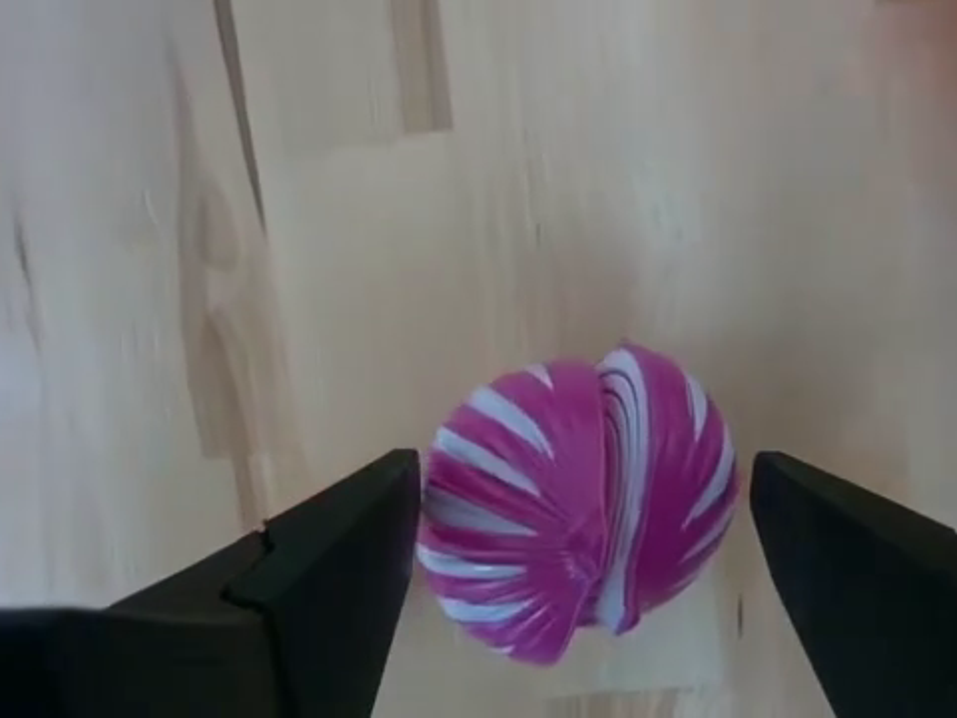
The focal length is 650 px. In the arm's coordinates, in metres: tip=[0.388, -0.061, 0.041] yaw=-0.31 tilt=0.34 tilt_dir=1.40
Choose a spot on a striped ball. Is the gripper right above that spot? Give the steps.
Striped ball: at (579, 501)
Where the gripper would land: (589, 477)
Gap right in the image ≈ -0.002 m
Gap up in the image ≈ -0.001 m
Image right, in the arm's axes = (cos(yaw), sin(yaw)) = (cos(-0.31), sin(-0.31)) = (0.952, -0.305)
Image up, in the arm's axes = (-sin(yaw), cos(yaw)) = (0.305, 0.952)
Move = gap right * image right + gap up * image up = -0.002 * (0.952, -0.305) + (-0.001) * (0.305, 0.952) = (-0.002, 0.000) m
Target = tip + move = (0.388, -0.061) + (-0.002, 0.000) = (0.386, -0.061) m
Distance to move = sqrt((-0.002)^2 + 0.000^2) = 0.002 m
Lined up (within 0.02 m)? 0.002 < 0.02, so yes
